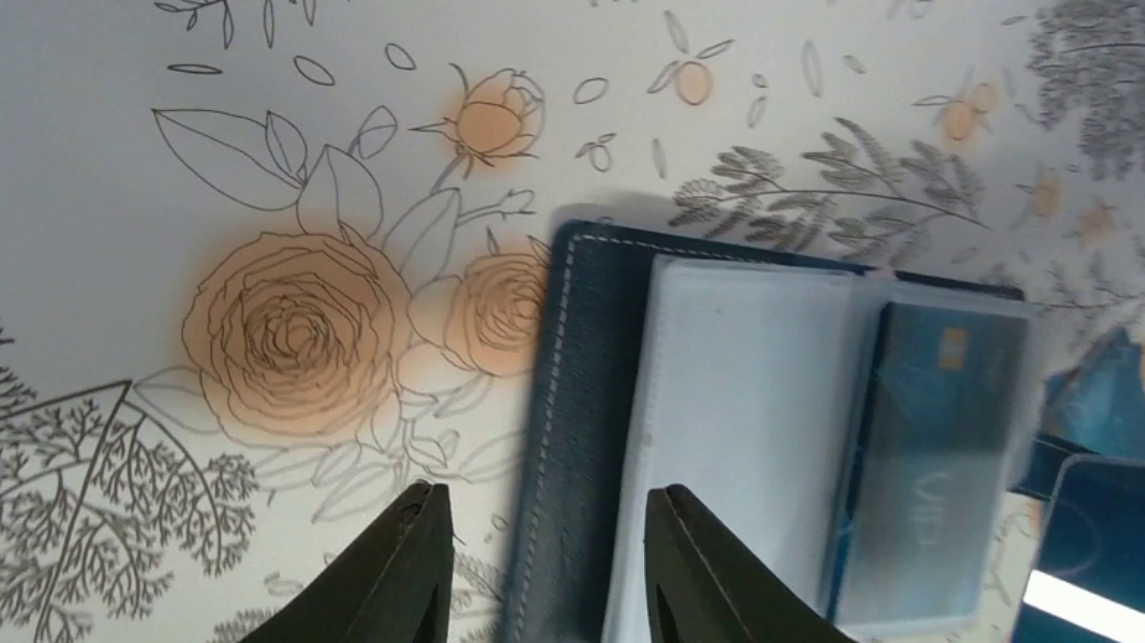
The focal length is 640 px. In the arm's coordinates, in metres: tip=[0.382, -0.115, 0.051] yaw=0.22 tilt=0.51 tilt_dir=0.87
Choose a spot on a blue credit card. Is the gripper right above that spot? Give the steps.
Blue credit card: pixel (927, 470)
Going straight down, the gripper lands at: (473, 431)
Gap right in the picture: about 0.119 m
Gap up in the picture: about -0.024 m
Picture right, in the arm's axes = (cos(yaw), sin(yaw)) = (cos(0.22), sin(0.22)) = (0.976, 0.218)
Picture up, in the arm's axes = (-sin(yaw), cos(yaw)) = (-0.218, 0.976)
Move = gap right * picture right + gap up * picture up = 0.119 * (0.976, 0.218) + (-0.024) * (-0.218, 0.976) = (0.121, 0.003) m
Target = tip + move = (0.382, -0.115) + (0.121, 0.003) = (0.503, -0.112) m
Length of the move = sqrt(0.121^2 + 0.003^2) = 0.121 m
Lined up (within 0.02 m)? 0.121 >= 0.02, so no
